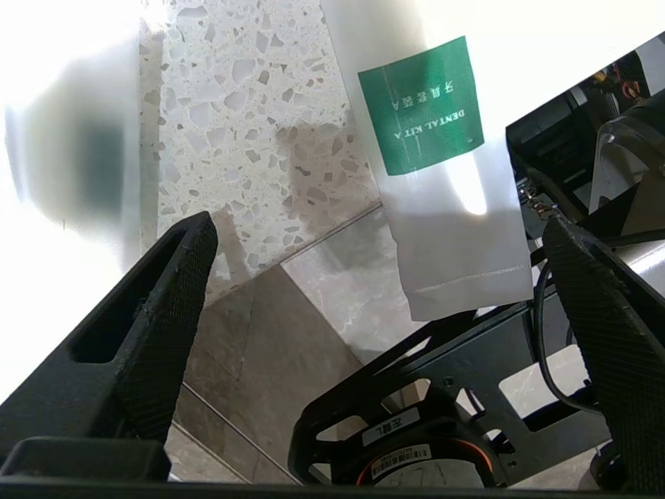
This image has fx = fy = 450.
Operator: Which is closest to the camera between point (483, 193) and point (652, 85)?
Robot: point (483, 193)
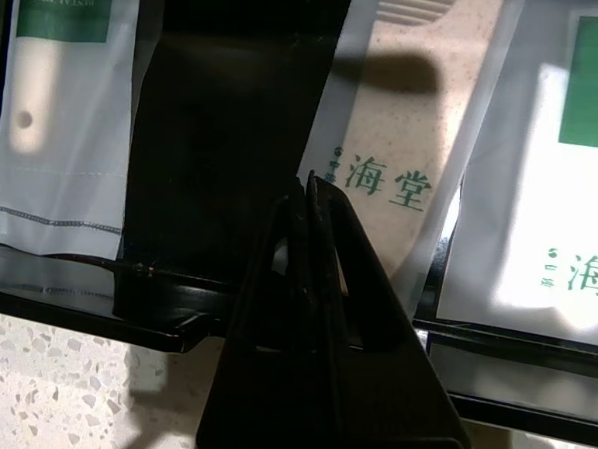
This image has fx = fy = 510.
Operator: Which is closest to the camera between point (236, 114) and point (55, 404)?
Robot: point (236, 114)
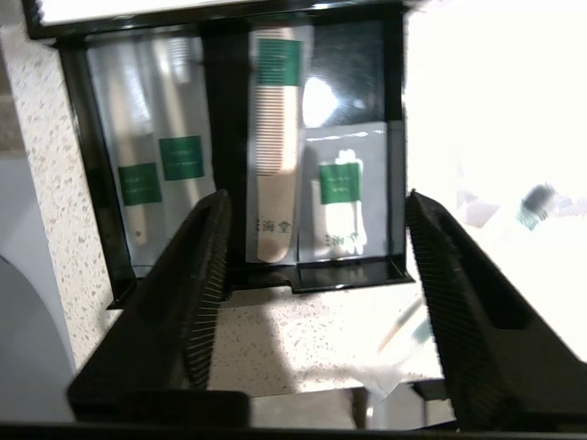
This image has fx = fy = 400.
Operator: Which is closest to the camera between point (184, 22) and point (217, 130)?
Robot: point (184, 22)
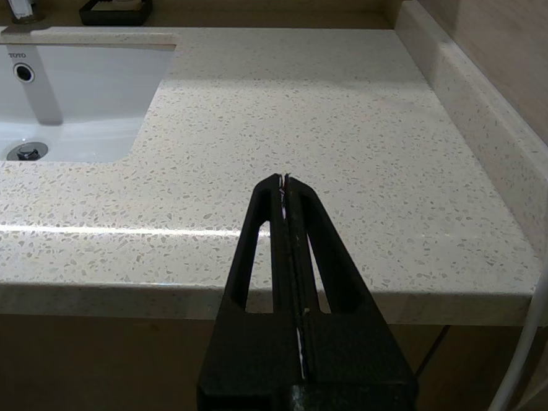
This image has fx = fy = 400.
Operator: Which is closest to the camera between point (223, 88) and point (66, 207)?
Robot: point (66, 207)
